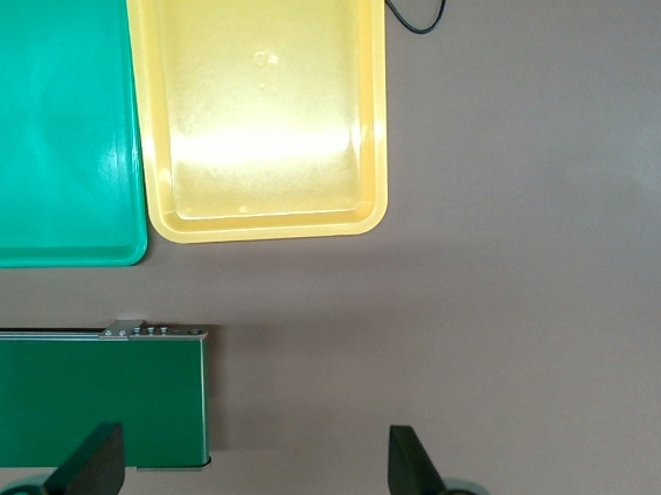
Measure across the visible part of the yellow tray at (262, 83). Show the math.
Real span ≈ 26.3 cm
Edge pixels: (139, 116), (385, 113)
Span in pixels = √((385 - 139)² + (116 - 113)²) = 246 px
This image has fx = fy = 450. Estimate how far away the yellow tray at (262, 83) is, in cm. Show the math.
Distance from the camera = focal length · real span / span in pixels = 450 · 26.3 / 246 = 48.1 cm
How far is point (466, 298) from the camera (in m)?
0.55
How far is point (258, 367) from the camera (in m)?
0.56
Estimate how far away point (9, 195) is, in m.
0.52
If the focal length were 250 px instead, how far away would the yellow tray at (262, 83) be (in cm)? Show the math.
Distance from the camera = focal length · real span / span in pixels = 250 · 26.3 / 246 = 26.7 cm
